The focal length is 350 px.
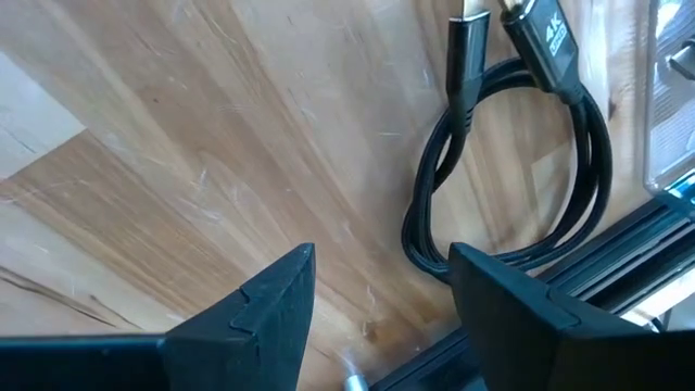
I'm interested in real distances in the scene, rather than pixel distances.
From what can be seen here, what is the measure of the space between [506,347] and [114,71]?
122mm

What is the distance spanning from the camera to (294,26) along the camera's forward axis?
0.353ft

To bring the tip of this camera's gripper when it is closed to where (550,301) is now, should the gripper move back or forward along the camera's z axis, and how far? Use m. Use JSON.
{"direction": "back", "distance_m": 0.041}

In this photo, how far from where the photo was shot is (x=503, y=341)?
76 mm

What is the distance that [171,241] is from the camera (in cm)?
12.9

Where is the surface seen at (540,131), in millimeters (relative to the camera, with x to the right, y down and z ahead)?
(90, -31, 170)

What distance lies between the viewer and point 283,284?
7.5cm

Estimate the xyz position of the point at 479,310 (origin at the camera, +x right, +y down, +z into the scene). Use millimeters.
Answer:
(30, 28, 85)

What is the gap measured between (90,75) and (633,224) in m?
0.30

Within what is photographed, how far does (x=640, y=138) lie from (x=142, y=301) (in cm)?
26.9

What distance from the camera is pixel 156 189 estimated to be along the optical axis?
0.386 ft

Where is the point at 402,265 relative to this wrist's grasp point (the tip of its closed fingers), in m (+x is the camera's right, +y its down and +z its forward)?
(0.014, 0.018, 0.075)

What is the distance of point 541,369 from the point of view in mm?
63

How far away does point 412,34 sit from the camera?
12.2cm

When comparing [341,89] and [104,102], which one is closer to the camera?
[104,102]

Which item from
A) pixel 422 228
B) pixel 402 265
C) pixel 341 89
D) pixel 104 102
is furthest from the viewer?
pixel 402 265

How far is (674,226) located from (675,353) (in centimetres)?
26.7

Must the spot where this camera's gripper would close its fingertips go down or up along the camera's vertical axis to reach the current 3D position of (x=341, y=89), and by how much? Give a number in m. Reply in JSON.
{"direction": "up", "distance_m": 0.055}

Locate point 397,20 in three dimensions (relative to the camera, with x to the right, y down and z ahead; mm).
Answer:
(14, -59, 118)

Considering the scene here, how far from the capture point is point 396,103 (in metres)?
0.13

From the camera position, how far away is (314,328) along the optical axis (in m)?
0.18

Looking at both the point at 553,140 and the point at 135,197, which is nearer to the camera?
the point at 135,197

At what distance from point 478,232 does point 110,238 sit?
0.17 metres

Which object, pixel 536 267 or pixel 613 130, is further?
pixel 536 267

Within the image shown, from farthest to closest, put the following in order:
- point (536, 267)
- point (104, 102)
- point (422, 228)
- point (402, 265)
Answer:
point (536, 267) → point (402, 265) → point (422, 228) → point (104, 102)

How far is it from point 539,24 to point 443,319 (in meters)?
0.17

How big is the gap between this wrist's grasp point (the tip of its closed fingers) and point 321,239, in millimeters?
52
